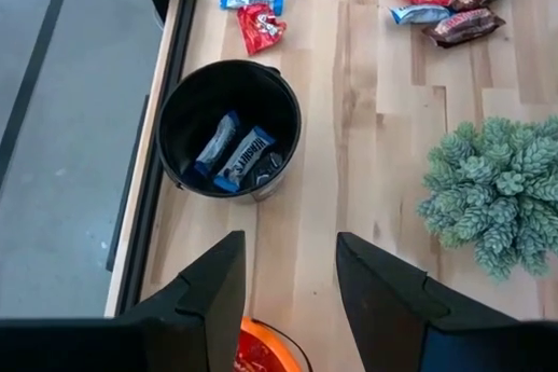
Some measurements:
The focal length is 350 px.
Which way is the black basket at (228,128) from the fingertips, left or right, and how far? A rough figure will do.
51 mm to the left
Report the distance the black basket at (228,128) lies ahead of the fingertips along the gripper's heading. A rough figure will do.
approx. 342 mm
